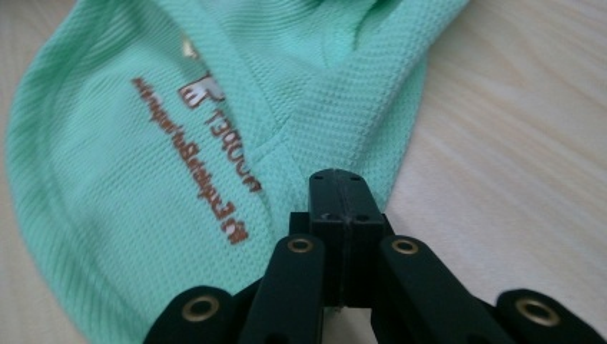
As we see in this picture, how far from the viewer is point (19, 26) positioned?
0.622 ft

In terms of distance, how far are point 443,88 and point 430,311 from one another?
0.355ft

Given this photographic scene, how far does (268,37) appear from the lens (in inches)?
5.98

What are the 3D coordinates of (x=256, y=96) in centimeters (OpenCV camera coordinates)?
(-1.8, -2.9, 11.9)

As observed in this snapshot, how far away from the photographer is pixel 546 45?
0.451 feet

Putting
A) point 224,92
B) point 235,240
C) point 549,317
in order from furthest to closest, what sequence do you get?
point 224,92
point 235,240
point 549,317

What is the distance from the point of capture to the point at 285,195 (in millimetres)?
96

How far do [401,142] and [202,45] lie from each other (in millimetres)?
93

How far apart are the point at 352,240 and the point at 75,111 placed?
0.465ft

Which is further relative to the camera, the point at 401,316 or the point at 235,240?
the point at 235,240

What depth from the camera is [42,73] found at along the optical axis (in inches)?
5.81

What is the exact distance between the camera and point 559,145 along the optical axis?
0.117 meters

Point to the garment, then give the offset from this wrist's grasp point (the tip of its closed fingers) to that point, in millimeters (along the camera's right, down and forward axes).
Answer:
(179, 144), offset (-55, -17, 3)

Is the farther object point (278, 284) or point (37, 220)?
point (37, 220)

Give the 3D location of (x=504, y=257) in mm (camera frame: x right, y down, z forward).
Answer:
(67, 28, 102)

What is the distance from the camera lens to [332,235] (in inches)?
2.92

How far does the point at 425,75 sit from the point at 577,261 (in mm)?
88

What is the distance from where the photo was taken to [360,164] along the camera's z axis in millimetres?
102
